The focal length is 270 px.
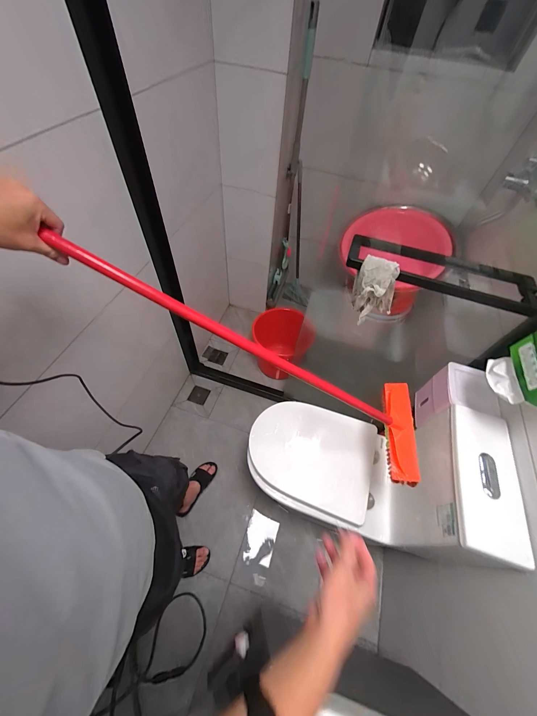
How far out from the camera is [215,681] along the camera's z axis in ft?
0.976

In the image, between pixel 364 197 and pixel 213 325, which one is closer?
pixel 213 325

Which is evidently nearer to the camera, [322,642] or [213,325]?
[322,642]

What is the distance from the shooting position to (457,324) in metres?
1.021

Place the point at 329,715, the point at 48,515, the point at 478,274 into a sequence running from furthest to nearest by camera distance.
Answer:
the point at 478,274, the point at 329,715, the point at 48,515

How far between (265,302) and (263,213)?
0.650m

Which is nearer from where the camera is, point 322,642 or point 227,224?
point 322,642

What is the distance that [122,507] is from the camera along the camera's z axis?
0.359 m

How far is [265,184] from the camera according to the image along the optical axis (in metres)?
1.279

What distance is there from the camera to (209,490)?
1297 mm

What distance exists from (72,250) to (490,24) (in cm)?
188.7

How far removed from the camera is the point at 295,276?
180.9 cm

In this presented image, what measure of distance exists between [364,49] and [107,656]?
5.428 ft

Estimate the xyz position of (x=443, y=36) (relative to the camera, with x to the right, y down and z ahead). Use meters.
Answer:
(0.788, -1.447, 1.209)

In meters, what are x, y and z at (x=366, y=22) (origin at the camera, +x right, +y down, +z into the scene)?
(0.316, -1.085, 0.868)

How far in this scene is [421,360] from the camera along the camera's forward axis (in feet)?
3.733

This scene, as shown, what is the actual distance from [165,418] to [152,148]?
121.5 cm

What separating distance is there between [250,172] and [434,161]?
1005mm

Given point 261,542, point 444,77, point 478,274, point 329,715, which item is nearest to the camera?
point 329,715

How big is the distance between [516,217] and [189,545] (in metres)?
1.765

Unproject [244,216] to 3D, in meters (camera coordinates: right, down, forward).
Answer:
(-0.129, -0.758, 1.433)

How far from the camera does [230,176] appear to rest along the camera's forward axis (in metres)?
1.265

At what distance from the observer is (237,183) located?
4.247 feet
